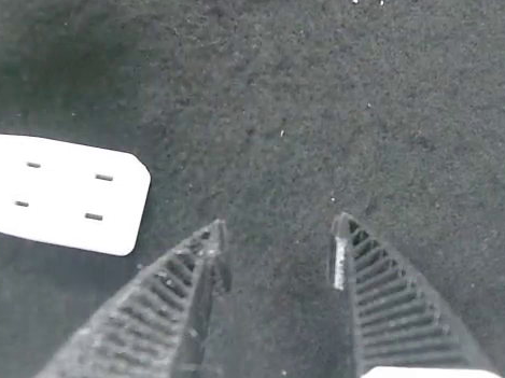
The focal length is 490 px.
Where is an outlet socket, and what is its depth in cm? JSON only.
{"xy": [54, 194], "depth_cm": 14.5}
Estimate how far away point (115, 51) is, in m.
0.174
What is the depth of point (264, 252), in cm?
16.1
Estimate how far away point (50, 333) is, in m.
0.151
